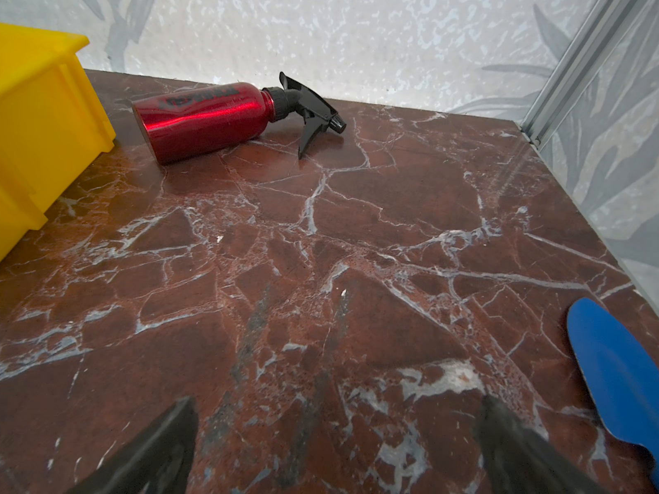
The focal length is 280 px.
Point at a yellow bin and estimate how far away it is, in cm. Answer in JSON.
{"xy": [29, 124], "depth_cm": 18.2}
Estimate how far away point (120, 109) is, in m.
0.301
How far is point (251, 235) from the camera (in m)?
0.219
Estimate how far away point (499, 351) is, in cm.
18.4
